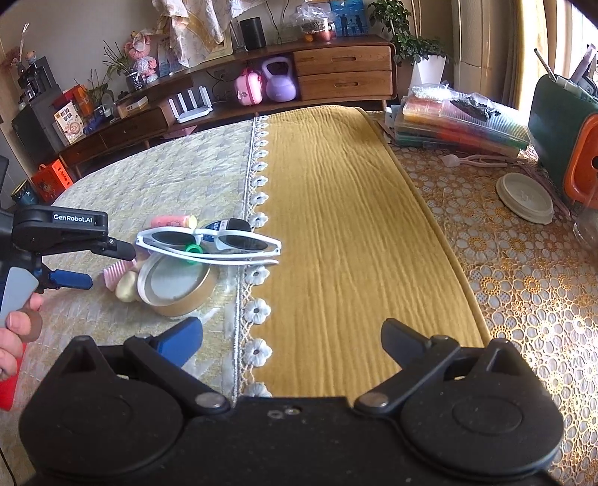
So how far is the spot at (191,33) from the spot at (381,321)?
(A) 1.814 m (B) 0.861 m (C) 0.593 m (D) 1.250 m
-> A
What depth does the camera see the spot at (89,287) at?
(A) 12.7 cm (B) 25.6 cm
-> B
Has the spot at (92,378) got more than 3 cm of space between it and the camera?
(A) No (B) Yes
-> B
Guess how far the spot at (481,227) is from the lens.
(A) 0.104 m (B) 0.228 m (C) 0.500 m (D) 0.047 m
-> B
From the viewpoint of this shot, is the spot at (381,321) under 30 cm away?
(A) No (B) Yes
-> B
